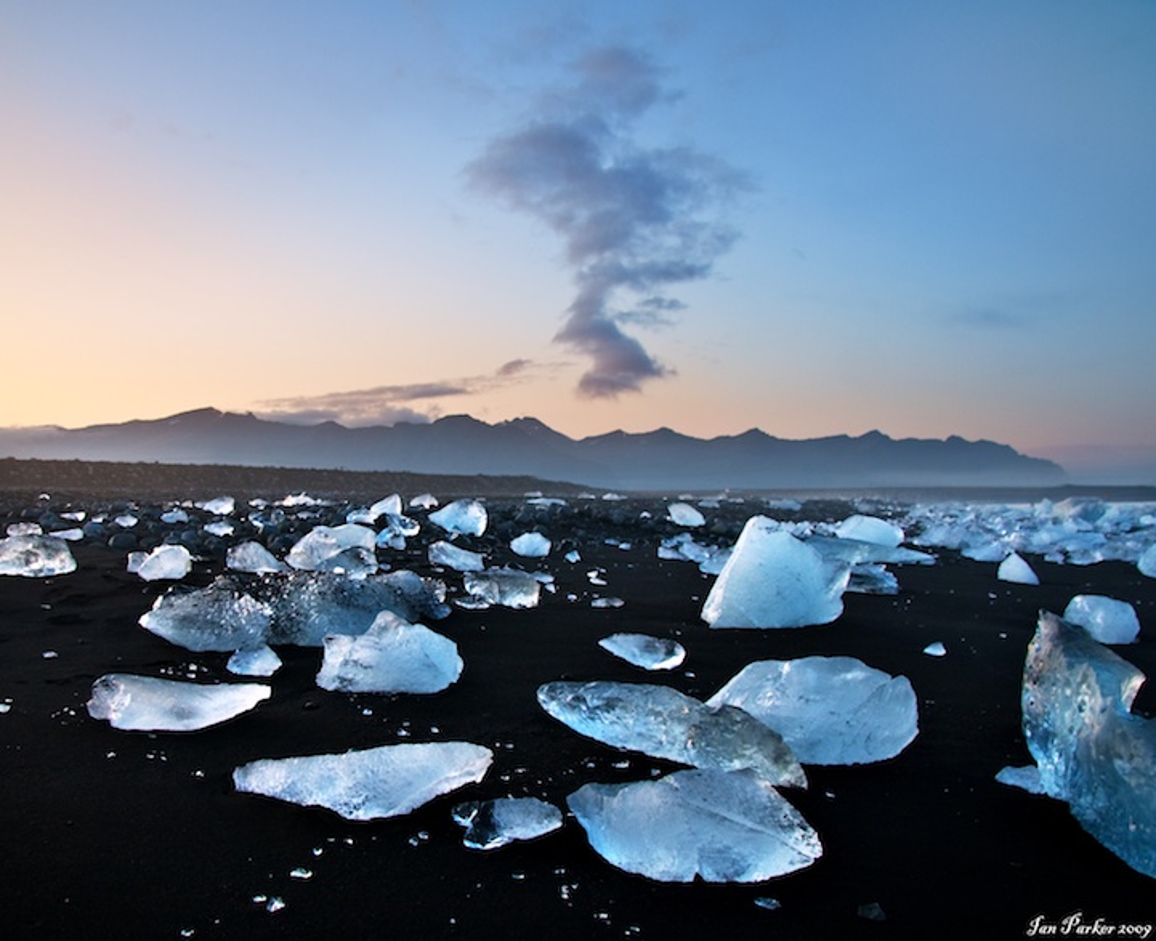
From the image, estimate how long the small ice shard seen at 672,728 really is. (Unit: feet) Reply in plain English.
Based on the photo, the length of the small ice shard seen at 672,728 is estimated at 1.9 ft.

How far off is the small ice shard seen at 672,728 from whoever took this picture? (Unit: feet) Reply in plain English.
Measured from the camera, the small ice shard seen at 672,728 is 6.2 ft away.

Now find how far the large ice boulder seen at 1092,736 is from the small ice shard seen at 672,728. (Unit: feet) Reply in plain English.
Measured point to point, the small ice shard seen at 672,728 and the large ice boulder seen at 1092,736 are 2.7 ft apart.

